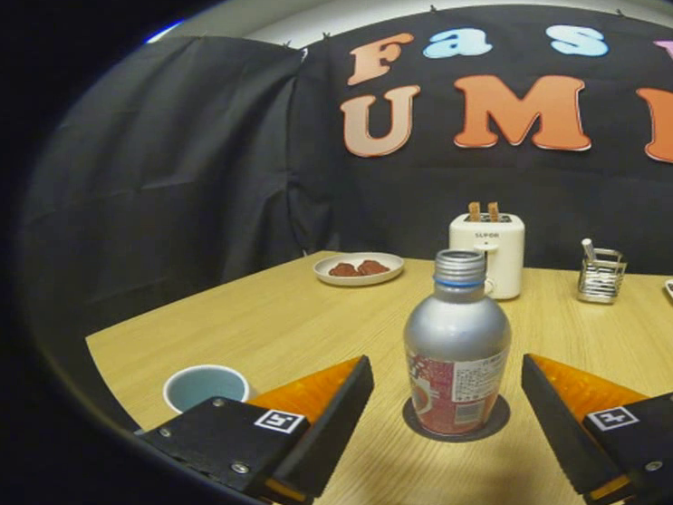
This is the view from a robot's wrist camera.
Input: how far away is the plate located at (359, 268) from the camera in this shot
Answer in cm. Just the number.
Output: 71.3
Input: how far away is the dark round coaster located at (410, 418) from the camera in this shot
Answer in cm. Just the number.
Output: 23.3
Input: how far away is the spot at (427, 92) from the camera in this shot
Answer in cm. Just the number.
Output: 76.1
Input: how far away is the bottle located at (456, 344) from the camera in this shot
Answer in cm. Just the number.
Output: 15.5
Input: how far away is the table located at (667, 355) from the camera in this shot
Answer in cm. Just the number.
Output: 15.8
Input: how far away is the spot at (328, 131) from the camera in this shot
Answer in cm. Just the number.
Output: 105.0
